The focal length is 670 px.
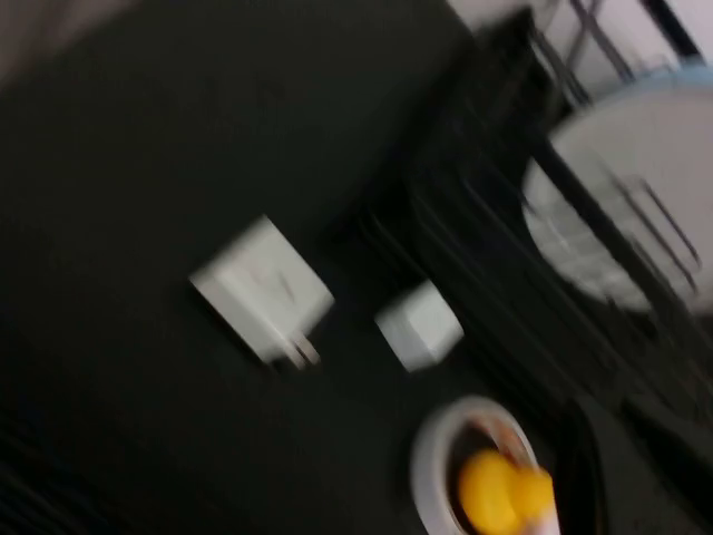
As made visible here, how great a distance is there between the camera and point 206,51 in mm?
404

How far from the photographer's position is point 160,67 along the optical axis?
37.7cm

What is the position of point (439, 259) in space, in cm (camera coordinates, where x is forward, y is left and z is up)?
(43.9, -5.7, 1.2)

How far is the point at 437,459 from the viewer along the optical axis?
1.244ft

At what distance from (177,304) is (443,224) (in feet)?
0.658

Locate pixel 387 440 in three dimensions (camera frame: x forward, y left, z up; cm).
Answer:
(38.7, -2.0, -9.4)

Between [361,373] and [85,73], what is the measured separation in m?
0.219

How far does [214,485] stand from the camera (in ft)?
1.020

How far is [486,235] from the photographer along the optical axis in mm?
483

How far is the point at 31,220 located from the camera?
29.9cm

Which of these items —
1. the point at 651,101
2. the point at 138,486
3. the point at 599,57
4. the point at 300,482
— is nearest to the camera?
the point at 138,486

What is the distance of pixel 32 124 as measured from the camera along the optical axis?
1.036ft

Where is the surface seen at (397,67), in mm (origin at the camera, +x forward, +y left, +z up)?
(530, -35, 164)

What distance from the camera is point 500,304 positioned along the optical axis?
0.458 metres

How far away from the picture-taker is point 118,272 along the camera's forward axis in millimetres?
317

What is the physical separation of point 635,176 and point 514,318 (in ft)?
0.421

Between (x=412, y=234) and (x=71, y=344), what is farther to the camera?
(x=412, y=234)

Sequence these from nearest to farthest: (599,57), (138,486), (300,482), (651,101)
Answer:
(138,486)
(300,482)
(651,101)
(599,57)

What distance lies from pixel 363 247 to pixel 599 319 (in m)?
0.223

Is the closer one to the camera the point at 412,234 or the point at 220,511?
the point at 220,511

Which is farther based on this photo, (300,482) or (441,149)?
(441,149)

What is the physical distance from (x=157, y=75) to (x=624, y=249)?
274 mm

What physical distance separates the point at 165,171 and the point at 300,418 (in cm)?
14.8
